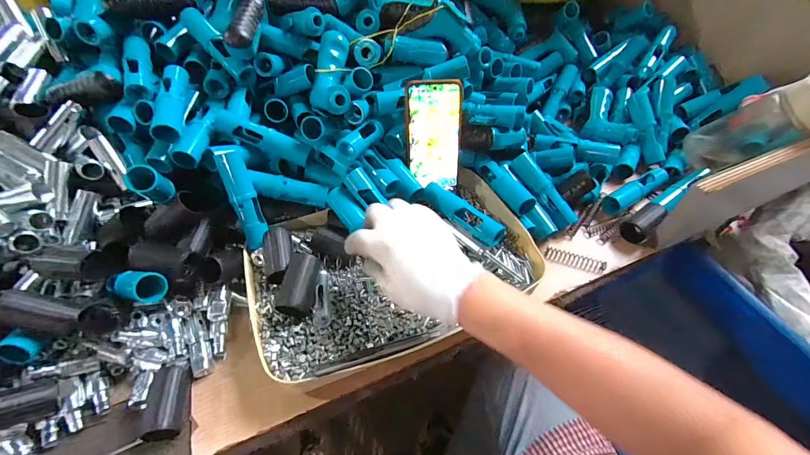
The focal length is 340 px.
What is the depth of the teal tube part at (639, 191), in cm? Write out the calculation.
Edges: (603, 211), (665, 170)
Physical size parallel to the image plane: about 11.2 cm
Size in pixels = sqrt((665 - 603)^2 + (211 - 170)^2) = 74 px
Depth = focal length * physical size / size in pixels = 340 * 11.2 / 74 = 51.5 cm
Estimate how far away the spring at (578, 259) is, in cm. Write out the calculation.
Edges: (543, 252), (606, 269)
Physical size parallel to the image plane: about 8.6 cm
Size in pixels = sqrt((606 - 543)^2 + (269 - 252)^2) = 65 px
Depth = focal length * physical size / size in pixels = 340 * 8.6 / 65 = 45.0 cm
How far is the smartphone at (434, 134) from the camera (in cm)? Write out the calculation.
Edges: (445, 79), (445, 189)
Physical size parallel to the image plane: about 15.1 cm
Size in pixels = 189 - 79 = 110 px
Depth = focal length * physical size / size in pixels = 340 * 15.1 / 110 = 46.7 cm
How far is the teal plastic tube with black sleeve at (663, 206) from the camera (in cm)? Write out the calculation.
Edges: (627, 242), (701, 168)
Physical size parallel to the image plane: about 15.0 cm
Size in pixels = sqrt((701 - 627)^2 + (242 - 168)^2) = 105 px
Depth = focal length * physical size / size in pixels = 340 * 15.0 / 105 = 48.6 cm
